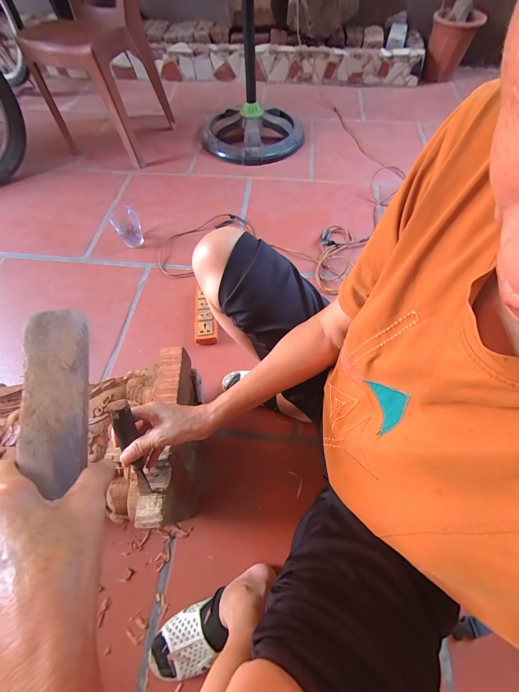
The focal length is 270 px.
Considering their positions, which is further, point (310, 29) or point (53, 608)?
point (310, 29)

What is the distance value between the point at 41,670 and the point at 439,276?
315mm

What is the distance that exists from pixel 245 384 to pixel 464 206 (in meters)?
0.299

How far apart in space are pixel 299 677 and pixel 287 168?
55.56 inches

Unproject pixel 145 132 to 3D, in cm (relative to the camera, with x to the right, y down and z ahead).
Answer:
(-55.5, -103.5, 130.9)

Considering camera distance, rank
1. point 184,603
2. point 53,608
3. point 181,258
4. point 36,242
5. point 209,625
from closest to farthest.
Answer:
point 53,608, point 209,625, point 184,603, point 181,258, point 36,242

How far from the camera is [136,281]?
897mm

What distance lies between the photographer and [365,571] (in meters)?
0.271

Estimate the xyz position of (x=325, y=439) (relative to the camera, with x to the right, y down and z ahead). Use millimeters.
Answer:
(92, 130, 375)

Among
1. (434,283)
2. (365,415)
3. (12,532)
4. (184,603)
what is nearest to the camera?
(12,532)

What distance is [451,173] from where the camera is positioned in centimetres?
19.5

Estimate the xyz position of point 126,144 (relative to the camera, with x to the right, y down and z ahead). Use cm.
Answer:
(-54.1, -82.1, 110.0)

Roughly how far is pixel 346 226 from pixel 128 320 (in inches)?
31.82

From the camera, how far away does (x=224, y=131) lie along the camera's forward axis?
1.210m

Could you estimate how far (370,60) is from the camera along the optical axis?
1425mm

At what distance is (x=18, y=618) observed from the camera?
0.397 feet

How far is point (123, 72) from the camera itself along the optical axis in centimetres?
157.5

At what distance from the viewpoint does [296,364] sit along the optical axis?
38.8cm

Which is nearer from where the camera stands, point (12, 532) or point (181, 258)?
point (12, 532)

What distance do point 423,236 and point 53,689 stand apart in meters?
0.334

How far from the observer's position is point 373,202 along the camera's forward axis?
1039 mm

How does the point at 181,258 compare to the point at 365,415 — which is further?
the point at 181,258

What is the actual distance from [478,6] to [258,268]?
2.192 metres
